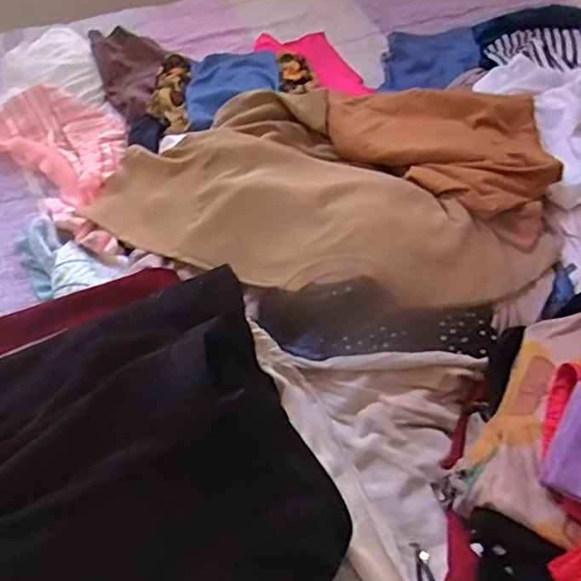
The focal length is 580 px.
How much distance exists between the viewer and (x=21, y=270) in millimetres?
989

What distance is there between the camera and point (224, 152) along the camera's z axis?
99.7cm

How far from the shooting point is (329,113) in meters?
1.11

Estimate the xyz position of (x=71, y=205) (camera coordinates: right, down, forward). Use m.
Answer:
(-0.395, -0.153, 1.039)

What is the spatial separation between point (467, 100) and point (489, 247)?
0.36 metres

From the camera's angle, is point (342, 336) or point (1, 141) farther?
point (1, 141)

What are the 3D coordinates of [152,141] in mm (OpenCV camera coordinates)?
(-261, -281, 1099)

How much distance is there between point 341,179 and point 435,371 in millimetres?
335

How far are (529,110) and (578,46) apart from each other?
382 mm

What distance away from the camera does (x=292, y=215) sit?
2.852 ft

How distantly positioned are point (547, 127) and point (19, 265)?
0.98m

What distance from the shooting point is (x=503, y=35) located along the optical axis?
4.644 feet

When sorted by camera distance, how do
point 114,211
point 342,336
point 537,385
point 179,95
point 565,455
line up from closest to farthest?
point 565,455, point 537,385, point 342,336, point 114,211, point 179,95

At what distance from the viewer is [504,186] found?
38.58 inches

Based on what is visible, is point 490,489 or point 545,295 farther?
point 545,295

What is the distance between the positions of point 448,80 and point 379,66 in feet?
0.67

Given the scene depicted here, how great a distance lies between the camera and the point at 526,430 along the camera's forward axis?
656mm

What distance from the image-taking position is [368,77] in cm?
142.7

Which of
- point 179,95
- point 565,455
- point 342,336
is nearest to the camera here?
point 565,455

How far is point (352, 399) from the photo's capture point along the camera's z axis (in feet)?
2.69

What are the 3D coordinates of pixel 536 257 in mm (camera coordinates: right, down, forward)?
(380, -51, 932)

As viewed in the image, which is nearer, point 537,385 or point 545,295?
point 537,385

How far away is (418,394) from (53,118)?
35.54 inches
